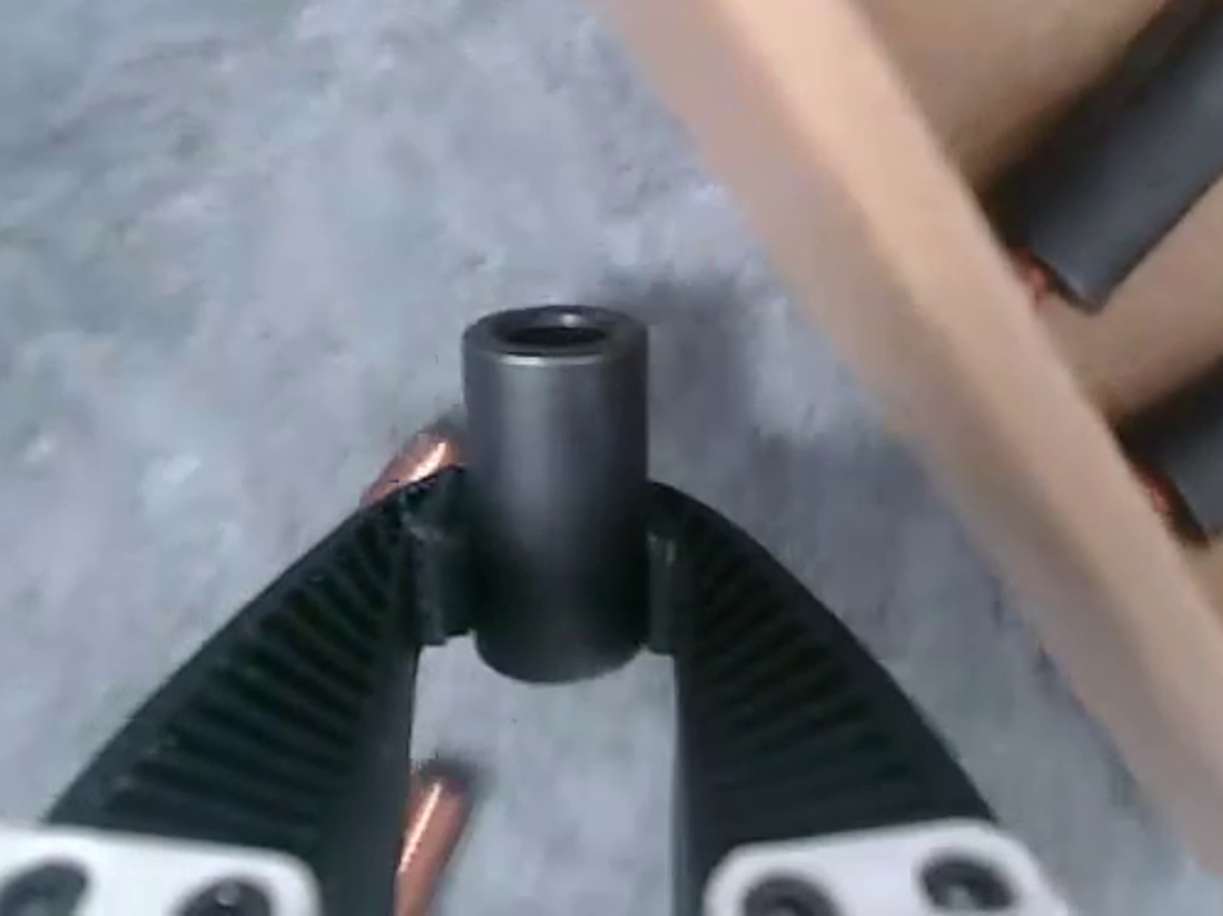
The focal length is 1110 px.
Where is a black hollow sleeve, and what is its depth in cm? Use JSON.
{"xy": [554, 375], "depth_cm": 10.2}
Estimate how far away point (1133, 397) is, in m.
0.148
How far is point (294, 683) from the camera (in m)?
0.091
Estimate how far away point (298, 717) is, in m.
0.088
